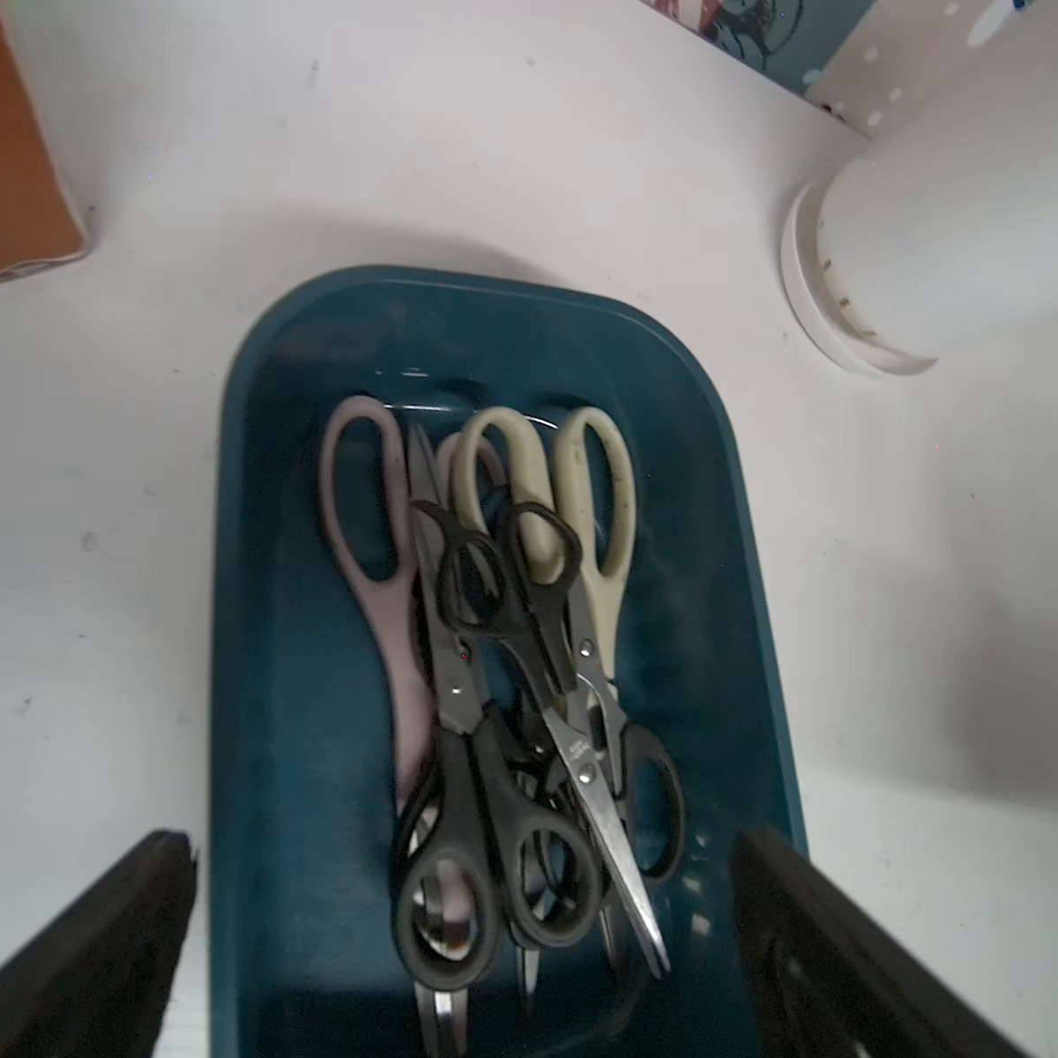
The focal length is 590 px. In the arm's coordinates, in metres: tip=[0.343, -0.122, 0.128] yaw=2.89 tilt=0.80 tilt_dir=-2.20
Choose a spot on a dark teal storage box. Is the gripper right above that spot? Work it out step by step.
Dark teal storage box: pixel (447, 343)
Spot straight below the gripper: (342, 768)
Gap right in the picture ≈ 0.023 m
Gap up in the picture ≈ 0.131 m
Picture right, in the arm's axes = (cos(yaw), sin(yaw)) = (cos(2.89), sin(2.89)) = (-0.969, 0.249)
Picture up, in the arm's axes = (-sin(yaw), cos(yaw)) = (-0.249, -0.969)
Move = gap right × picture right + gap up × picture up = 0.023 × (-0.969, 0.249) + 0.131 × (-0.249, -0.969) = (-0.055, -0.121) m
New position = tip + move = (0.343, -0.122) + (-0.055, -0.121) = (0.288, -0.243) m
Length of the move = √((-0.055)² + (-0.121)²) = 0.133 m
Lined up (within 0.02 m)? 0.133 ≥ 0.02, so no
